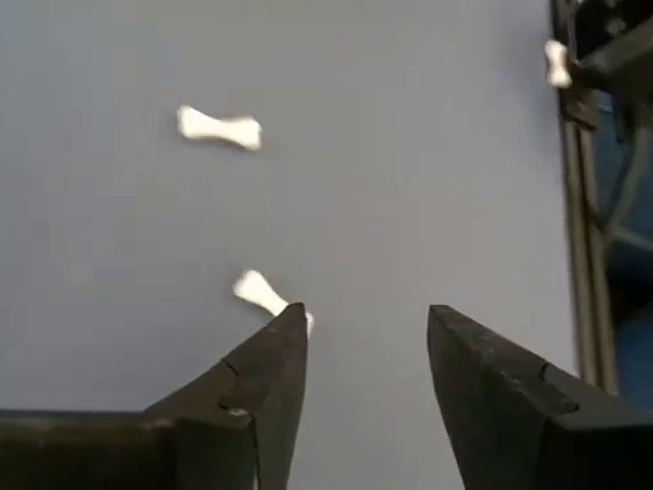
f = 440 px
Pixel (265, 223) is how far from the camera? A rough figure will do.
It's about 14 centimeters away.

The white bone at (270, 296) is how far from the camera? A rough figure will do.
It's about 13 centimeters away.

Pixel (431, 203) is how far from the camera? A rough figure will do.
It's about 17 centimeters away.

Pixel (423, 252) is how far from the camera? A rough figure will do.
It's about 17 centimeters away.

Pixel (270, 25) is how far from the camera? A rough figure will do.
It's about 16 centimeters away.

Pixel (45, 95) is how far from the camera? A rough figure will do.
It's about 12 centimeters away.

